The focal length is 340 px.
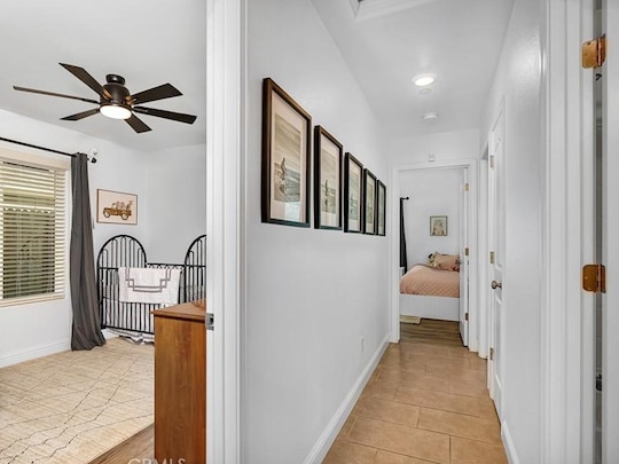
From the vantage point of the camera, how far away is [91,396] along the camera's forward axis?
8.45 feet

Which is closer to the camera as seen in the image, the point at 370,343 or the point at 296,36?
the point at 296,36

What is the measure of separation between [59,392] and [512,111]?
3.80 metres

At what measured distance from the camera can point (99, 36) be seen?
7.11ft

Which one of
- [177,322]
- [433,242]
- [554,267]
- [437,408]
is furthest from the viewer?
[433,242]

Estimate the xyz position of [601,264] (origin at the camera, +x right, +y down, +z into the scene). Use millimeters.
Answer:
(922, 102, 1155)

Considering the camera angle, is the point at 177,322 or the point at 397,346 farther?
the point at 397,346

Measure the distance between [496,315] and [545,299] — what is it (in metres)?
1.56

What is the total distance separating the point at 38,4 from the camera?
1837 millimetres

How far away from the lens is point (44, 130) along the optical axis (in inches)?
142

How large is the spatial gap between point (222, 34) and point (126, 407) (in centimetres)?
256

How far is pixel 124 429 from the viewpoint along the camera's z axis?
2.14 metres

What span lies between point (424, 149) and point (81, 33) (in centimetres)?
357

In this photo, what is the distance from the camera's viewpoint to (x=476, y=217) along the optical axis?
397 centimetres

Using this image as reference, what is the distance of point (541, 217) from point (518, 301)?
717mm

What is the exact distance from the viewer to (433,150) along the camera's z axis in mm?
4201

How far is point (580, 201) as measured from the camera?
1204 millimetres

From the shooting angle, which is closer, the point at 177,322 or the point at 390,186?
the point at 177,322

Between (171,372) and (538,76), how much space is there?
2006 millimetres

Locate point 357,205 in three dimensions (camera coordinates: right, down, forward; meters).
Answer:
(0.37, -0.21, 2.73)

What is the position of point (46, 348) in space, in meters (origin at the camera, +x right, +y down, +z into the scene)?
(-2.88, 1.28, 3.55)

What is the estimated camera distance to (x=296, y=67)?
5.44 feet

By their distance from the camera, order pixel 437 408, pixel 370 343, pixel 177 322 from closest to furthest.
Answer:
pixel 177 322, pixel 437 408, pixel 370 343
